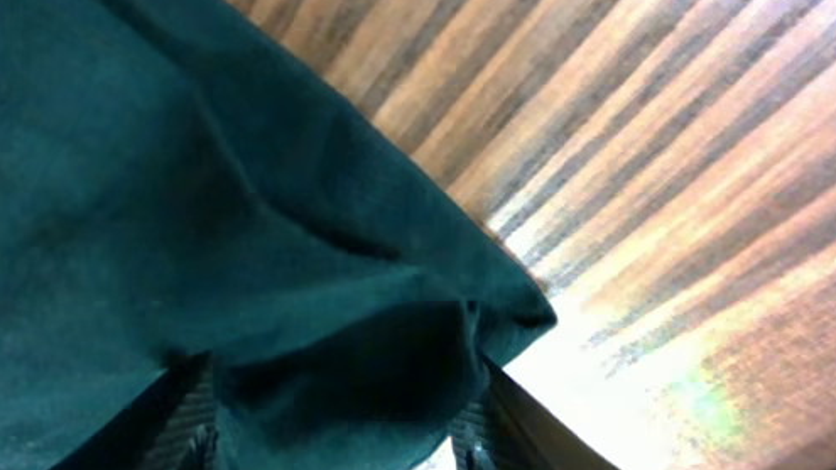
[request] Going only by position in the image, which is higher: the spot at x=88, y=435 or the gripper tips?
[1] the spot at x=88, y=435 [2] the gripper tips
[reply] 2
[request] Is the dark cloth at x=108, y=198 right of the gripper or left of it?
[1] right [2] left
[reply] 2
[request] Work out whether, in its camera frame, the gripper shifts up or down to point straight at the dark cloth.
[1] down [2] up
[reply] 2
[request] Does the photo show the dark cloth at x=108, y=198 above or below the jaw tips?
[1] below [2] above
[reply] 2
